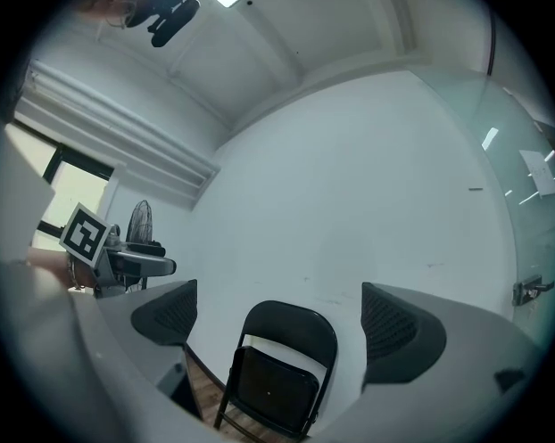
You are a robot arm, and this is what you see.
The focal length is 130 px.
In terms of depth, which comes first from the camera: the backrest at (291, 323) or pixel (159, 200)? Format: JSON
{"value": "backrest at (291, 323)"}
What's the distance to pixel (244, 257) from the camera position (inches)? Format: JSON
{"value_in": 31.7}
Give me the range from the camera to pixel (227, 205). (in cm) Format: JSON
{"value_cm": 108.5}
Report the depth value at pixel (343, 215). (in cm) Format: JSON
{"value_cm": 54.6}
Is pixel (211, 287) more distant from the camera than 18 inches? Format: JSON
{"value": true}
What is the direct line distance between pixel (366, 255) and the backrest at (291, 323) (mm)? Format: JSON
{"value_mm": 415}
